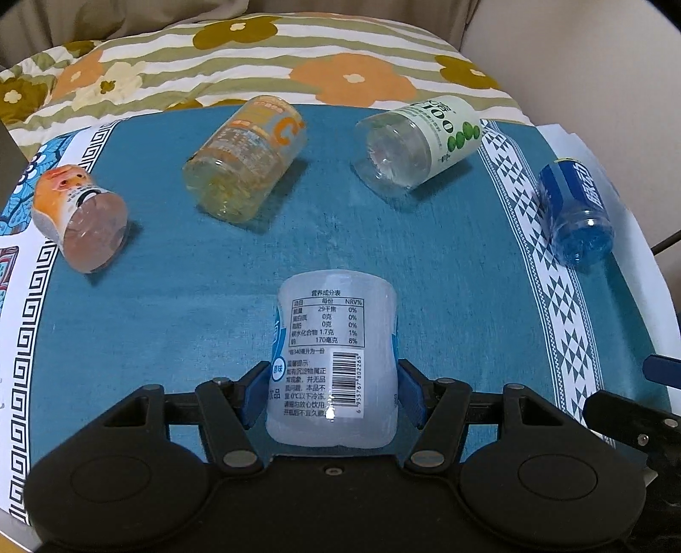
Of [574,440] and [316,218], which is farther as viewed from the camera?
[316,218]

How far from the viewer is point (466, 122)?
21.3cm

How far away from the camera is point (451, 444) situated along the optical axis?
0.065 meters

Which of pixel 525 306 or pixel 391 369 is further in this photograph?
pixel 525 306

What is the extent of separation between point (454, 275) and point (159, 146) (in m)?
0.281

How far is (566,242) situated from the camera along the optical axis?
21.5 centimetres

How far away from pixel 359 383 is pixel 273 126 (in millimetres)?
166

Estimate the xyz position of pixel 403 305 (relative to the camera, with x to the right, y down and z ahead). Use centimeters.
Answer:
(4.5, 0.6, 20.4)

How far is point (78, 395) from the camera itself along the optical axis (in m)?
0.152

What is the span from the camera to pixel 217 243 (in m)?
0.207

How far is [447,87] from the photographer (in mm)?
652

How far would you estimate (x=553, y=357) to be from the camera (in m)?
0.201

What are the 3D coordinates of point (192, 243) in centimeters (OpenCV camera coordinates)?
(-9.9, -3.6, 20.5)

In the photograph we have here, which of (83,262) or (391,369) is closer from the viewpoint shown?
(391,369)

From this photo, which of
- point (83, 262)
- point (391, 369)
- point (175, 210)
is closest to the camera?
point (391, 369)

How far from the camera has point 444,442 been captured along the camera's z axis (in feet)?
0.217

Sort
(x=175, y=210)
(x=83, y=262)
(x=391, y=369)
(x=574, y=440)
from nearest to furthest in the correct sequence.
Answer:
(x=574, y=440) → (x=391, y=369) → (x=83, y=262) → (x=175, y=210)

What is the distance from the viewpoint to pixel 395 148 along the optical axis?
0.692ft

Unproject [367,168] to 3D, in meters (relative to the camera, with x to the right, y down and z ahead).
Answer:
(0.027, -0.102, 0.241)

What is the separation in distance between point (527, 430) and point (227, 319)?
169 millimetres

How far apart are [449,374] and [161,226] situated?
22.7 cm

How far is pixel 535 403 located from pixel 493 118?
0.719 meters

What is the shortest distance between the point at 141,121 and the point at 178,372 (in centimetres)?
27.3
